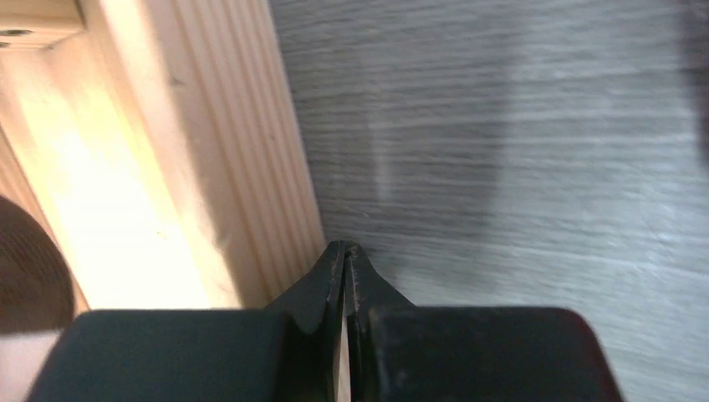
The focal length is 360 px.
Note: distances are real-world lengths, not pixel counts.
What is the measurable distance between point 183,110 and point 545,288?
12.4 cm

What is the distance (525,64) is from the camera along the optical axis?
0.10 metres

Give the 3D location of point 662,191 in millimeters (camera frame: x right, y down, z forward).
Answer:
(85, -4, 97)

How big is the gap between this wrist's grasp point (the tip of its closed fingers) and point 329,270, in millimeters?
41

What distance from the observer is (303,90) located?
0.13m

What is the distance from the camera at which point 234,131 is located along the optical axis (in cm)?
10.9

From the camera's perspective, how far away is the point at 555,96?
100 mm

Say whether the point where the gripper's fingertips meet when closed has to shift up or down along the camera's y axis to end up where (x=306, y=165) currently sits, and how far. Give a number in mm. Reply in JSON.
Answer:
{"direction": "up", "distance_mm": 33}

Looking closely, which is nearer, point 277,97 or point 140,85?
point 140,85

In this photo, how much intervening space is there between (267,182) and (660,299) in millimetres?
126

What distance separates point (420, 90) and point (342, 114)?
0.03 meters

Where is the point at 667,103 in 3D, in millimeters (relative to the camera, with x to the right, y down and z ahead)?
(80, -26, 90)

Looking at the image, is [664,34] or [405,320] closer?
[405,320]

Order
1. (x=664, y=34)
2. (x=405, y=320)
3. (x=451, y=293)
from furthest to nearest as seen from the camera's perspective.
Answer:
(x=451, y=293) > (x=664, y=34) > (x=405, y=320)

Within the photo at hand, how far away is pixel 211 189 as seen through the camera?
102 millimetres

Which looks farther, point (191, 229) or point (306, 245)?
point (306, 245)

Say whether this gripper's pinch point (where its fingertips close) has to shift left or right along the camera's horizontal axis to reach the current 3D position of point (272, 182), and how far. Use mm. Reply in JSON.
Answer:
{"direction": "left", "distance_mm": 23}

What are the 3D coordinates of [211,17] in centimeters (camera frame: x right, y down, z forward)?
(-3.9, -5.4, 10.2)

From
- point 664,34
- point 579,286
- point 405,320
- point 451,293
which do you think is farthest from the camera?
point 451,293

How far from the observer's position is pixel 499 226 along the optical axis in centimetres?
12.0

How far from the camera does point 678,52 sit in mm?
86

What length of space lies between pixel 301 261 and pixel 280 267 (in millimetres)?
12

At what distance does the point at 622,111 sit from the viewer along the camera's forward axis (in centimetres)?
9.4

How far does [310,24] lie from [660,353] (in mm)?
155

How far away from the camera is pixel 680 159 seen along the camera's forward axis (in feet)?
0.30

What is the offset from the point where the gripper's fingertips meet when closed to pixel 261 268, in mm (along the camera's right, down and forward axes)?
(-26, 2, -32)

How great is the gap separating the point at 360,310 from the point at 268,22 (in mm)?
100
